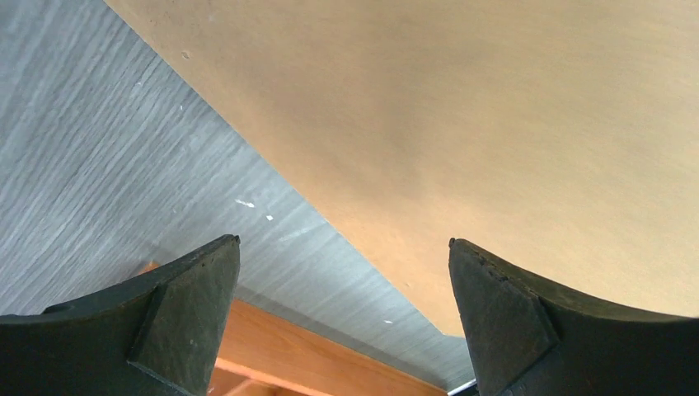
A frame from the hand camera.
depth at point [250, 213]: 21.2cm.
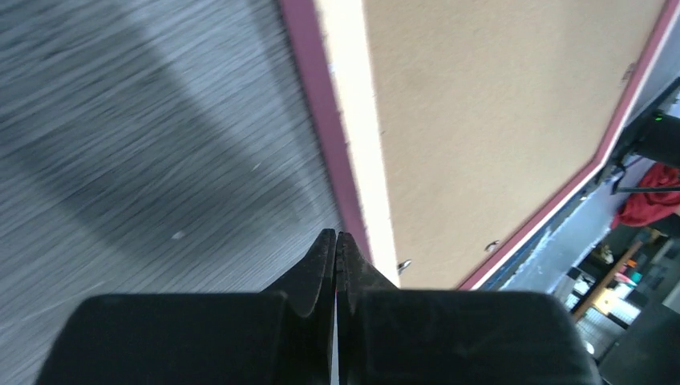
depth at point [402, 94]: 14.8cm.
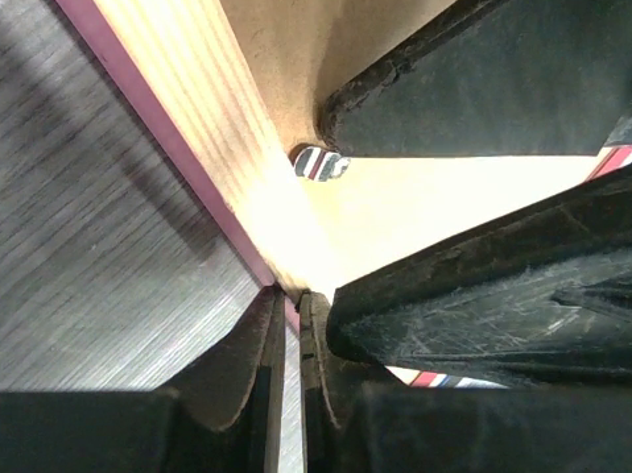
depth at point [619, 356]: 9.0cm.
